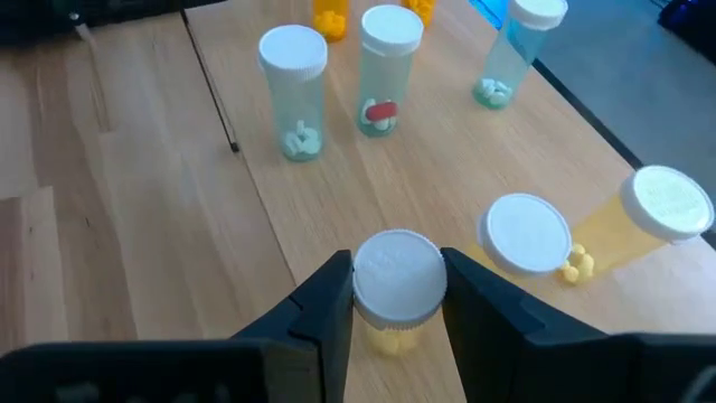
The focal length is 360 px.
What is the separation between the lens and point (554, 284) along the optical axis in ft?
0.546

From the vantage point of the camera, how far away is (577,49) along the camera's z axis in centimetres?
193.6

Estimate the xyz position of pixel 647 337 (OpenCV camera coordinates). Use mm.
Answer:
(29, 14, 37)

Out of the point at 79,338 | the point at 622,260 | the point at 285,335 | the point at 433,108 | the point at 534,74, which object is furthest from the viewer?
the point at 79,338

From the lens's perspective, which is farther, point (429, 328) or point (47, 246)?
point (47, 246)

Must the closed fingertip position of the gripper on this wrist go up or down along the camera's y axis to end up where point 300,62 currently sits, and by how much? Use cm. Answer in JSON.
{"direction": "up", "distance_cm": 7.2}

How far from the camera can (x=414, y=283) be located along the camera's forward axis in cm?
9.3

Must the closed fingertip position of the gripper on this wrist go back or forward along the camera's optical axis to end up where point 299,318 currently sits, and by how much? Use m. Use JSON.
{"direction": "back", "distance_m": 0.044}

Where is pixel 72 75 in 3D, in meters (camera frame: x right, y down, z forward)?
(-0.320, -0.138, 0.391)

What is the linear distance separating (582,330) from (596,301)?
0.416 feet

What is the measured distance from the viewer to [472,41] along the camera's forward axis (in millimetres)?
250

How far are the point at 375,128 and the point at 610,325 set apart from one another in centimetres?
14.5

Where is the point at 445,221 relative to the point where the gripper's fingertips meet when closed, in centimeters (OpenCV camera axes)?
(2.9, -0.9, 6.9)

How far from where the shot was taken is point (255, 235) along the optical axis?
1.049ft

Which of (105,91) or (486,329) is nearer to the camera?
(486,329)

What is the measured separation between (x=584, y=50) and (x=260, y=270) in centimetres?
225.1

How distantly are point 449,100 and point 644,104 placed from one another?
2075mm

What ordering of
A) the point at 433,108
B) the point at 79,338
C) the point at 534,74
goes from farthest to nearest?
the point at 79,338
the point at 534,74
the point at 433,108

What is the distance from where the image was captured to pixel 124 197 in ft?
1.070

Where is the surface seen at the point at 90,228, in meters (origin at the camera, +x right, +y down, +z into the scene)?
(-0.237, 0.023, 0.308)

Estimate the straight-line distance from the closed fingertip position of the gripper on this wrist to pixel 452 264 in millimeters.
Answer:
20

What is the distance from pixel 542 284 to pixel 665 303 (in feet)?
0.192

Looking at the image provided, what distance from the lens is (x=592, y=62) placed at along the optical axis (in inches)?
74.66

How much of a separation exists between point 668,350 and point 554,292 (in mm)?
144

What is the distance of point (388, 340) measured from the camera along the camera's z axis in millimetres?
142

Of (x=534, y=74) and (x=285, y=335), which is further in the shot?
(x=534, y=74)

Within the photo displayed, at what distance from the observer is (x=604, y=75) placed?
6.058 ft
